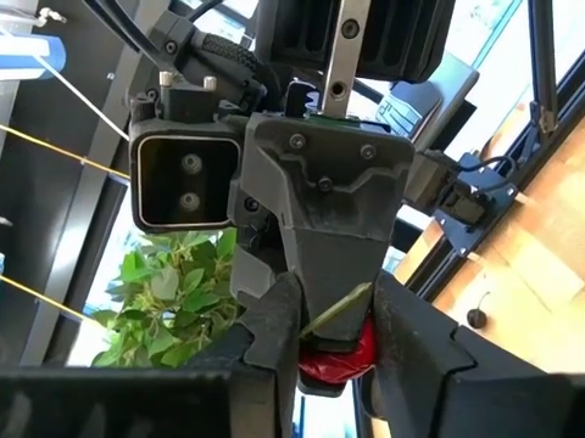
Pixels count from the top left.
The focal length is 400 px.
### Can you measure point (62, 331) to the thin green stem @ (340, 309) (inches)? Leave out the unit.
147.3

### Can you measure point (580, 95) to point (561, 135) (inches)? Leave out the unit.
2.1

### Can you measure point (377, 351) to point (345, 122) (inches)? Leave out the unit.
3.3

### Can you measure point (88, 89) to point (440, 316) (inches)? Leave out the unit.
114.0

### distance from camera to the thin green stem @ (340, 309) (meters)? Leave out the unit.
0.098

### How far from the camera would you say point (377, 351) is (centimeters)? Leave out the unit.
9.3

